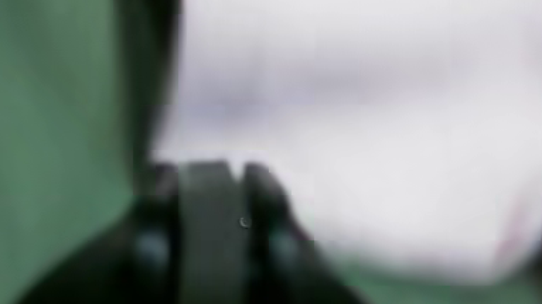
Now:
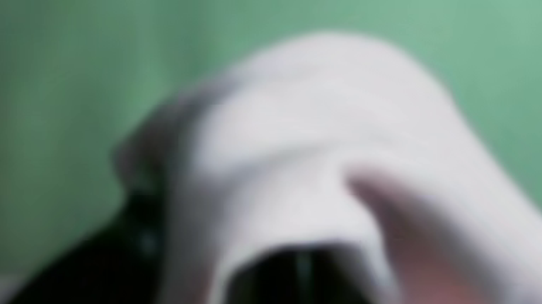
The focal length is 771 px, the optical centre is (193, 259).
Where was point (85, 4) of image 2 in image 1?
out of view
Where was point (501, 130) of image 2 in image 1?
out of view
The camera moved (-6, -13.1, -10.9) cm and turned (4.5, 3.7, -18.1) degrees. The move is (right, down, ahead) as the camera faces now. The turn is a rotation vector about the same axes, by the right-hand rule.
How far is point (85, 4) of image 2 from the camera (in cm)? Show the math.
Match in image 1: out of view, so can't triangulate
Depth by eye ≈ 30.0 cm
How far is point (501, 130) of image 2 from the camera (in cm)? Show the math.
Match in image 1: out of view, so can't triangulate
Depth by eye ≈ 36.6 cm
